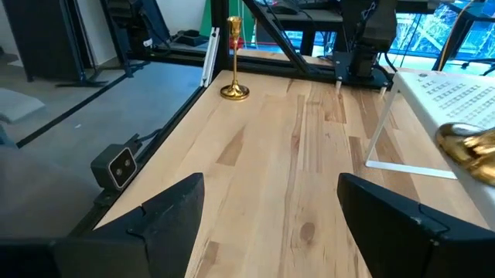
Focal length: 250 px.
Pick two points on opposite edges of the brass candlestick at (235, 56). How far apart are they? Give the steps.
Real span ≈ 16.7 cm
Edge pixels: (235, 16), (235, 100)
Apparent span = 100 − 16 = 84 px
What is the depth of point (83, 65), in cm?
258.3
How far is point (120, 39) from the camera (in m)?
2.611
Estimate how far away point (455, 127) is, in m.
0.201
